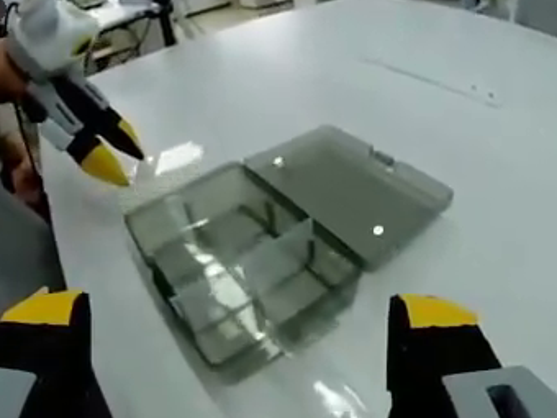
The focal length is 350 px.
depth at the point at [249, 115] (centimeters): 47.0
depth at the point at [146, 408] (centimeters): 19.5
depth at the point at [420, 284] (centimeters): 25.1
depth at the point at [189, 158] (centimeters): 40.7
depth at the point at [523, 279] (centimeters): 23.1
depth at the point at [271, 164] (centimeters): 33.1
